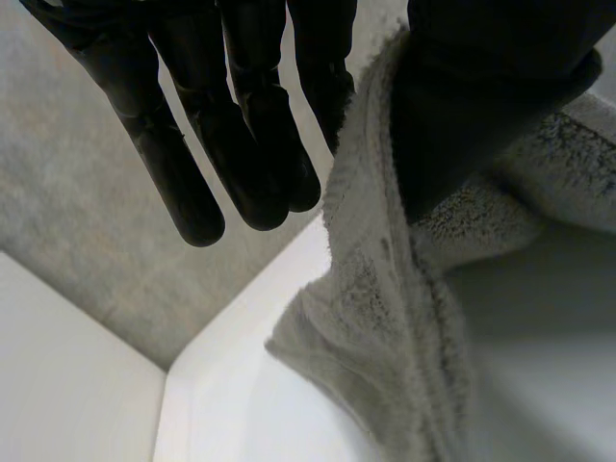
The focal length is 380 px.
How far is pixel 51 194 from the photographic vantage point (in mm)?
570

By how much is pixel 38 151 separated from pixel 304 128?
410 mm

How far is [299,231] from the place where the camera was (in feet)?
2.236

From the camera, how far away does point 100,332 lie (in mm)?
593

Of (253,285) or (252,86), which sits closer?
(252,86)

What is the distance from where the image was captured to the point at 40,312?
51.9 centimetres

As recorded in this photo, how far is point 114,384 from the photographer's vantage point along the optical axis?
519 mm

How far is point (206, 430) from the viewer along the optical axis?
411mm

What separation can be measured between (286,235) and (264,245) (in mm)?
44

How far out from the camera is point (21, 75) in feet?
1.747

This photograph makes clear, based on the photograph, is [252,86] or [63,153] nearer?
[252,86]

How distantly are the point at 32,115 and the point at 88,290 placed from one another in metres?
0.276

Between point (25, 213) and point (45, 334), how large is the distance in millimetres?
196

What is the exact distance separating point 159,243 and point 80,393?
0.812 feet

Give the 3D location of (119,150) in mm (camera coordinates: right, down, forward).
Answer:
(-293, -130, 583)

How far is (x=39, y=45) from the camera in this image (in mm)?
532

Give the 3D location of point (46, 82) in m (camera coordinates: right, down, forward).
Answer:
(-0.379, -0.220, 0.541)

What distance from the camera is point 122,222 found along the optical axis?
23.77 inches

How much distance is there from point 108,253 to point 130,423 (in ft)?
0.863

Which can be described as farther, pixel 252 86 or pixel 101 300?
pixel 101 300

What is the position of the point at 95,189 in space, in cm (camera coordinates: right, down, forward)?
(-33.2, -7.0, 58.5)
